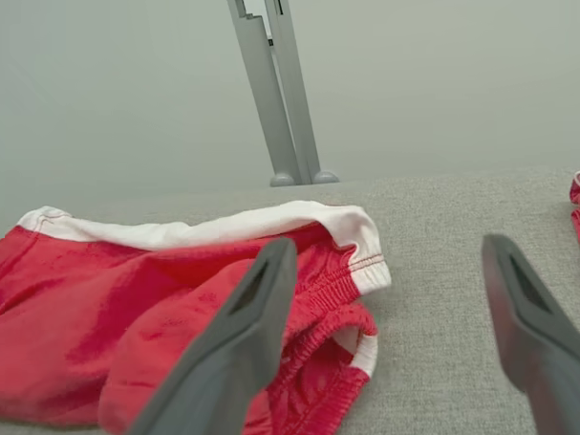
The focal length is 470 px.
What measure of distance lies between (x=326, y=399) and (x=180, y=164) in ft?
2.066

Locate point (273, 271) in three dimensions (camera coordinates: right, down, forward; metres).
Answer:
(-0.003, 0.011, 0.099)

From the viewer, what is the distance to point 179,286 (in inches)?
9.47

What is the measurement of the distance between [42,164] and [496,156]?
0.723 meters

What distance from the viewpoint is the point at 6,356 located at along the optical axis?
244mm

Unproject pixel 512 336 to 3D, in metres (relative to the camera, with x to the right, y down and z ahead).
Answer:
(0.040, 0.021, 0.079)

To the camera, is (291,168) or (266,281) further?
(291,168)

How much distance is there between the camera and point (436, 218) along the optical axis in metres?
0.320

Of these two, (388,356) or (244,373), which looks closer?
(244,373)

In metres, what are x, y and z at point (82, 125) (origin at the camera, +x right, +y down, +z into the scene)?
(-0.314, -0.142, 0.784)

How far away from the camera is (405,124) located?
650 mm

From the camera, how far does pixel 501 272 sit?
0.089 m

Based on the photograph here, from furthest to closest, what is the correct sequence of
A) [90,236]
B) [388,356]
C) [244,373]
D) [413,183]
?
[413,183] → [90,236] → [388,356] → [244,373]

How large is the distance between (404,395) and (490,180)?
215mm

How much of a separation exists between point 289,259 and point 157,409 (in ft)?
0.142

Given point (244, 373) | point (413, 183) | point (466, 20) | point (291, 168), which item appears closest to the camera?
point (244, 373)

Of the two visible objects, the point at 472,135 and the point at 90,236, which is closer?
the point at 90,236

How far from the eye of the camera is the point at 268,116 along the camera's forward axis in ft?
2.303

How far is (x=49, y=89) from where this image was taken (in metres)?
0.762

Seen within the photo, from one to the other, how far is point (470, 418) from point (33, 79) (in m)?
0.782

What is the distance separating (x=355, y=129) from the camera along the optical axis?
0.673 m

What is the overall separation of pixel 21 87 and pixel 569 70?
2.583 feet

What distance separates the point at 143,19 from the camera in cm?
67.0
